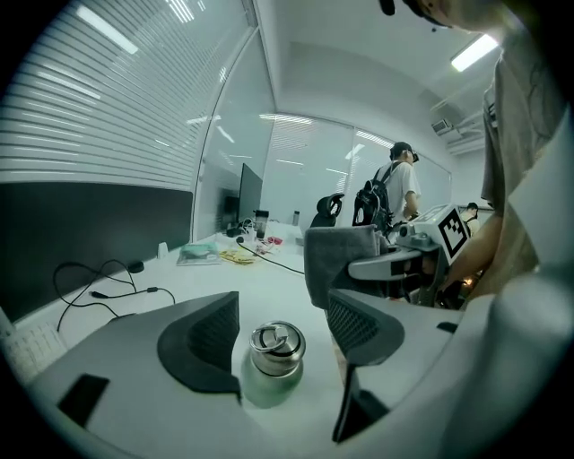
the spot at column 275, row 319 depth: 0.3 m.
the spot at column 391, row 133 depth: 1.7 m.
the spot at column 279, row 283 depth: 0.4 m.
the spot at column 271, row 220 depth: 1.9 m.
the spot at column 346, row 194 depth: 1.9 m.
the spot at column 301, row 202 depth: 1.9 m.
